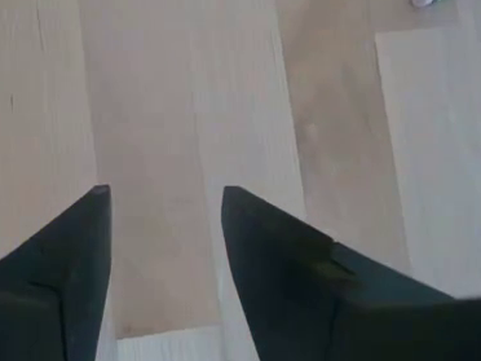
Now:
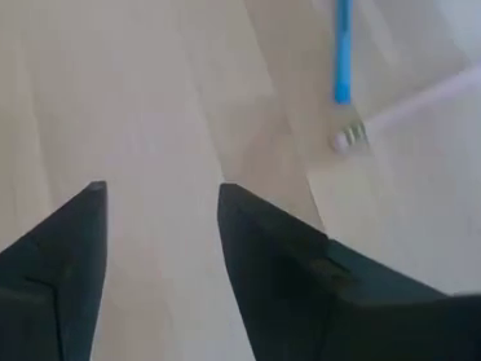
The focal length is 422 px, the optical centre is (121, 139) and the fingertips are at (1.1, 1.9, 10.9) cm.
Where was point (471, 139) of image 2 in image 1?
out of view
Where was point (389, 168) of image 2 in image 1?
[474, 38]
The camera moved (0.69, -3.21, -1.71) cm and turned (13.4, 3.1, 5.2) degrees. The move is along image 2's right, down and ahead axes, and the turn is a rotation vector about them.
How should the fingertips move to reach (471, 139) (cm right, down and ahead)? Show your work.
Same point in image 1: out of view, so can't triangulate
Estimated depth: about 26.6 cm
Right of the camera: about 22.4 cm
Down from the camera: about 0.0 cm
Offset = (right, down, depth) - fingertips = (22.4, 0.0, 26.6) - (1.1, 1.9, 10.9) = (21.3, -1.9, 15.7) cm
Would the fingertips close on that exact spot? no
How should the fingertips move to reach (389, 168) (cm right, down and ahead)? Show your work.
Same point in image 1: (474, 38)
Lens distortion: small
Without the rotation = (474, 38) rotated by (-13.4, -3.1, -5.2) degrees = (420, 112)
Disparity in y = 112 - 168 = -56 px
Pixels from centre = 112 - 139 = -27 px
Depth = (focal length * move down - pixels from centre * move ahead) / disparity = (422 * (-3.21) - (-27) * (-1.71)) / (-56) = (-1354.62 - 46.17) / (-56) = -1400.79 / (-56) = 25.0 cm
Right of the camera: about 16.1 cm
Down from the camera: about 1.8 cm
Offset = (right, down, depth) - fingertips = (16.1, 1.8, 25.0) - (1.1, 1.9, 10.9) = (15.0, -0.1, 14.1) cm
Would the fingertips close on that exact spot? no
